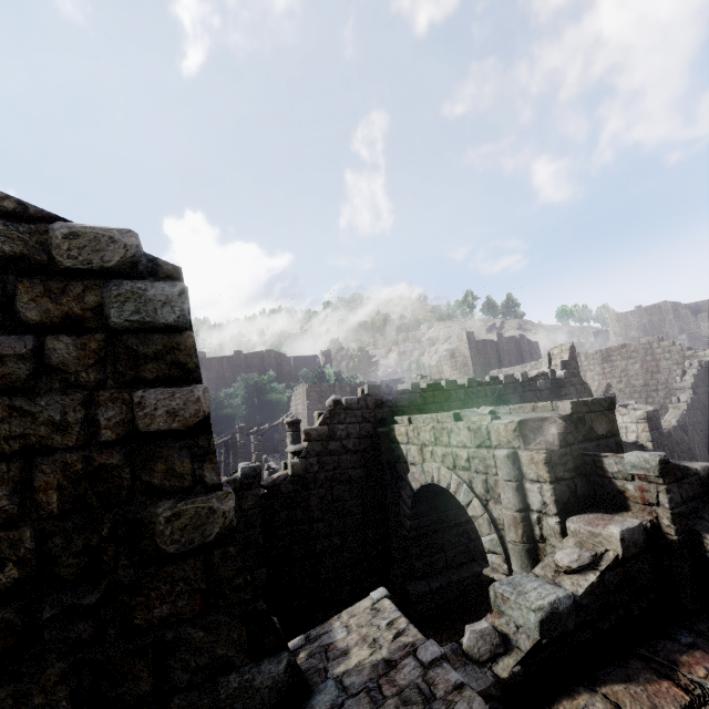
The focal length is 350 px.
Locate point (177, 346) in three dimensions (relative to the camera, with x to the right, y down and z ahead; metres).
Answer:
(-1.58, -0.07, 3.17)

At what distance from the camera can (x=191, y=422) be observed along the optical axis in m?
3.05

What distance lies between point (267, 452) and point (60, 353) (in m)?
36.8

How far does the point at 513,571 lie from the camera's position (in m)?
6.38

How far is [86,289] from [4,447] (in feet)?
4.31

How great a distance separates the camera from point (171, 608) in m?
2.78

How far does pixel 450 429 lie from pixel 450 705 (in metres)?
5.72

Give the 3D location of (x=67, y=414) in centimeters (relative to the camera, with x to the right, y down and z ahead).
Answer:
(-223, 47, 276)

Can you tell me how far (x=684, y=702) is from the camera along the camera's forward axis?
3518 millimetres

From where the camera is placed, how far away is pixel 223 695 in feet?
9.11

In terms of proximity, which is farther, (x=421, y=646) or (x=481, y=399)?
(x=481, y=399)

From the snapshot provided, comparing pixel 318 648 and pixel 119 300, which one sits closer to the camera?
pixel 119 300

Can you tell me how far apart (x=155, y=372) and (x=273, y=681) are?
2.76m

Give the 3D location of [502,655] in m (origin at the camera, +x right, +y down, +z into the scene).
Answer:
(1.65, 3.36, 3.96)

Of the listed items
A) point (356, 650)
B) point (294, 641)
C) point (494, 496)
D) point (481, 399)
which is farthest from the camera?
point (481, 399)

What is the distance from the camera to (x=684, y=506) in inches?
199

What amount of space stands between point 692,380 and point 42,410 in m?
29.1

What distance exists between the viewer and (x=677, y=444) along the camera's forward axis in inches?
739

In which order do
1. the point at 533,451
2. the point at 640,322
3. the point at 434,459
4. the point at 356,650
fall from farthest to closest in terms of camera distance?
1. the point at 640,322
2. the point at 434,459
3. the point at 533,451
4. the point at 356,650

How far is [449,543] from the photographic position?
9.74m

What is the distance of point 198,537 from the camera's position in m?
2.93

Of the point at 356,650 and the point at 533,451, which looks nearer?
the point at 356,650

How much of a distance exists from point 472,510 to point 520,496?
1.35 metres
